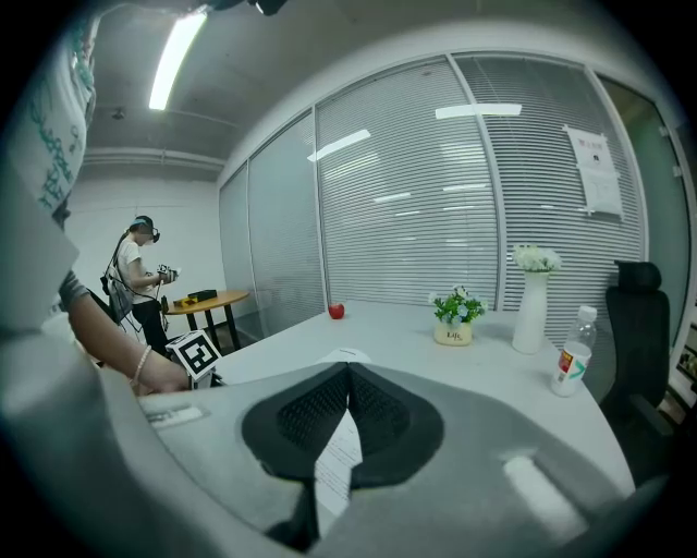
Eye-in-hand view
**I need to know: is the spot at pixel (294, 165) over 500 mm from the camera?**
Yes.

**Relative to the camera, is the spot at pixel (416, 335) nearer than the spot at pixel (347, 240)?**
Yes.

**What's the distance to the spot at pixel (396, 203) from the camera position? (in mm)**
Approx. 888 mm.

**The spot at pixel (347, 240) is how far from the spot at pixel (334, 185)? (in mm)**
Approx. 417 mm.

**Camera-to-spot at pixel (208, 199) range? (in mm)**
Approx. 2194 mm.

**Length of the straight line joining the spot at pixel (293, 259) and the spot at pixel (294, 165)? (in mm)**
Approx. 863 mm.

